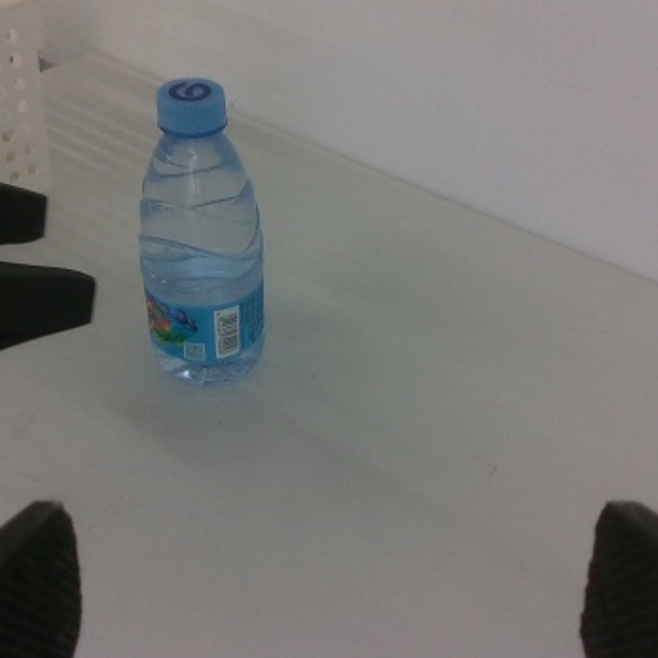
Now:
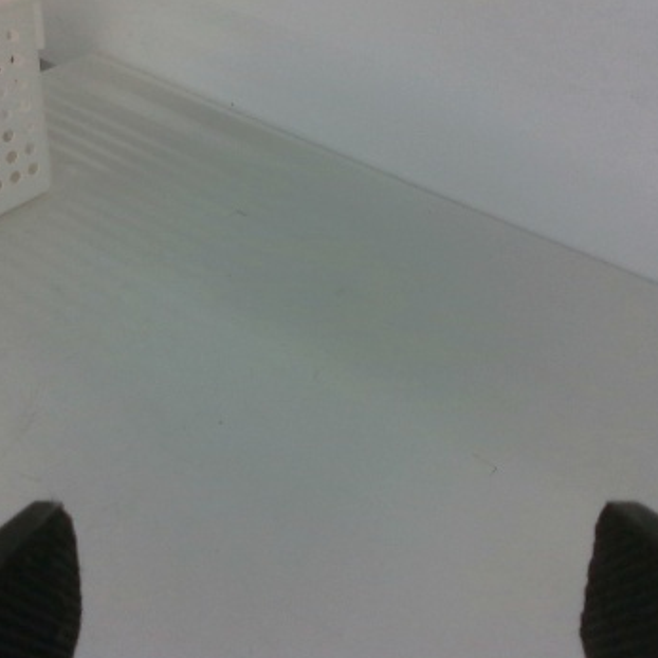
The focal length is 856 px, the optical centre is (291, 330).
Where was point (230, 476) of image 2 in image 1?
[230, 477]
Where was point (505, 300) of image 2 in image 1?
[505, 300]
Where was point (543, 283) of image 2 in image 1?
[543, 283]
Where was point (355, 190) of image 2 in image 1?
[355, 190]
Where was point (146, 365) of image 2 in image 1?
[146, 365]
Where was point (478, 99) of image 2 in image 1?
[478, 99]
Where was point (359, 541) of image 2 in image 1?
[359, 541]
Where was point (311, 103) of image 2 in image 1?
[311, 103]
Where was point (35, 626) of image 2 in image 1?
on the gripper
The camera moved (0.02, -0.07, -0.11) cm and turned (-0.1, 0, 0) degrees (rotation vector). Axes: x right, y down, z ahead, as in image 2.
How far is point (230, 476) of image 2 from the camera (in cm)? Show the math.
Same point in image 1: (230, 477)
Lens distortion: small
With the camera's turn undone = (230, 477) rotated by (0.1, 0, 0) degrees = (230, 475)
Disparity in y = 475 - 476 = -1 px, too small to triangulate
Depth ≈ 44.4 cm
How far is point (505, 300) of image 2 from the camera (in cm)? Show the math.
Same point in image 1: (505, 300)
Lens distortion: small
With the camera's turn undone = (505, 300) rotated by (0.1, 0, 0) degrees = (505, 299)
Disparity in y = 299 - 300 = -1 px, too small to triangulate
Depth ≈ 56.1 cm
